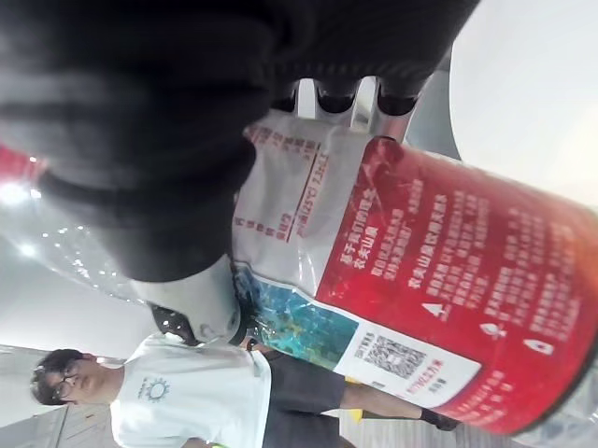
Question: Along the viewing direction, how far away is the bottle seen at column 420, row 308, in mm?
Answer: Around 81 millimetres

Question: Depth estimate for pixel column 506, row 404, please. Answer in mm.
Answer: Around 83 millimetres

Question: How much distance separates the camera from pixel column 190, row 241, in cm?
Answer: Around 7 centimetres

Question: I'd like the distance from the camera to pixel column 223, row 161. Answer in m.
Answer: Around 0.06 metres

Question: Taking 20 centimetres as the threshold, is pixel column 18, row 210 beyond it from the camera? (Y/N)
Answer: N

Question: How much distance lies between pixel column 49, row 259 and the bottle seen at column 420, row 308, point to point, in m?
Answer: Around 0.13 metres

